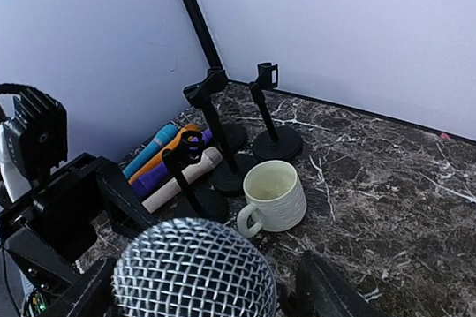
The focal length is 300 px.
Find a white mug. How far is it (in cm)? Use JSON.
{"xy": [275, 200], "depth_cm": 44.0}
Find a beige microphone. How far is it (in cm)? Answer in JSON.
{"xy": [211, 158], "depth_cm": 65.5}
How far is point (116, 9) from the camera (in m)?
0.786
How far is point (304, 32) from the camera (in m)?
0.674
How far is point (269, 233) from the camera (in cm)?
48.8
